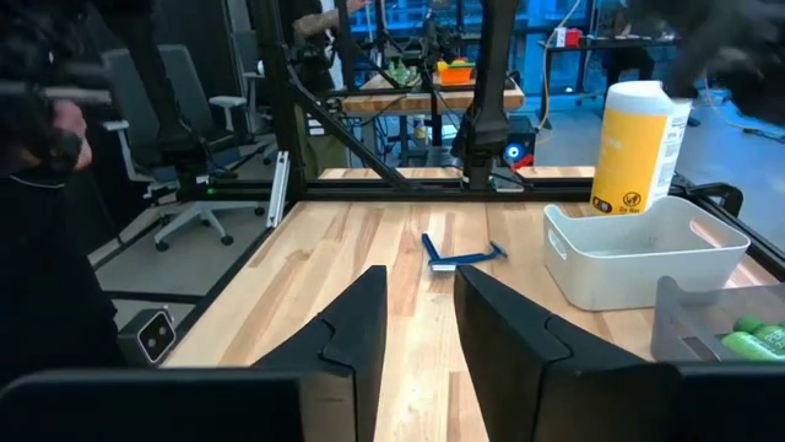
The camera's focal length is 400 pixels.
Prompt: Tell me whether the green tube near x=740, y=339 is above or below the gripper axis in the wrist view, and how far. Roughly is fine. Tell me briefly.
Response: Roughly 18 cm down.

Prompt: What lateral correction lines the TCP up with the green tube near x=740, y=339? Roughly is fine. Tell me briefly.
Response: It's 32 cm to the right.

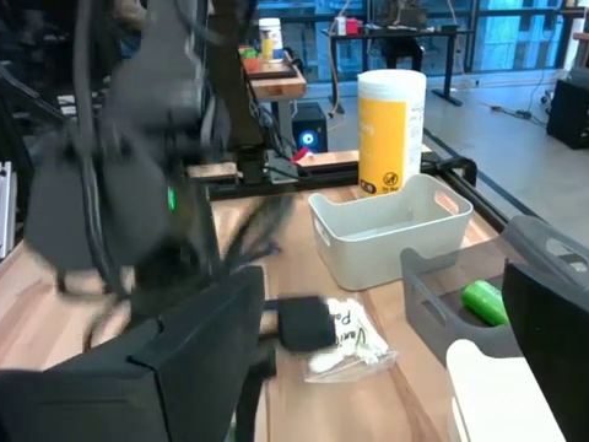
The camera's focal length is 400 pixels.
Prompt: Tell me whether the green tube is above or below the gripper axis in the wrist view, and how far. Roughly is fine. Tell me briefly.
Response: Roughly 18 cm down.

Prompt: What lateral correction lines the TCP up with the green tube? Roughly is fine. Tell me briefly.
Response: It's 13 cm to the right.

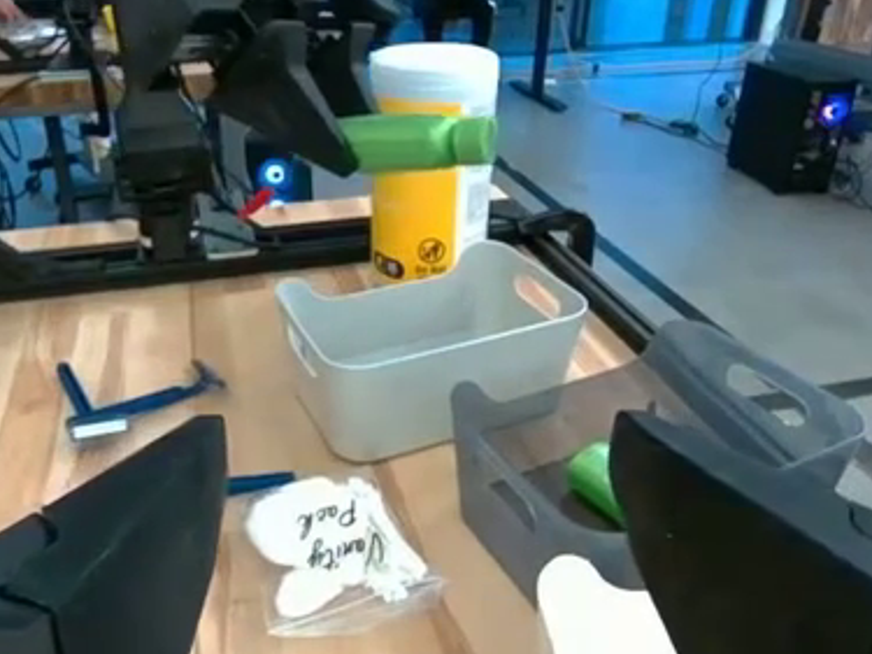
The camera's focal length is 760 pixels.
Prompt: What lateral correction lines the TCP up with the white bin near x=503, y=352? Roughly is fine. Tell me briefly.
Response: It's 8 cm to the right.

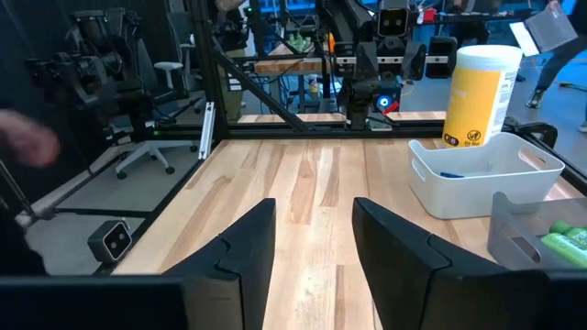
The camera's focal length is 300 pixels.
Prompt: What lateral correction lines the TCP up with the green tube near x=570, y=250? Roughly is fine. Tell me briefly.
Response: It's 33 cm to the right.

